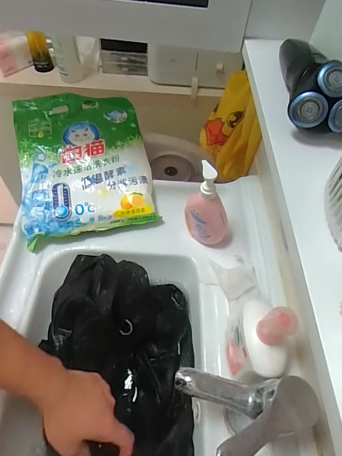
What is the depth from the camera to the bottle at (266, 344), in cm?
41.3
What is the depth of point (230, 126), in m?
0.68
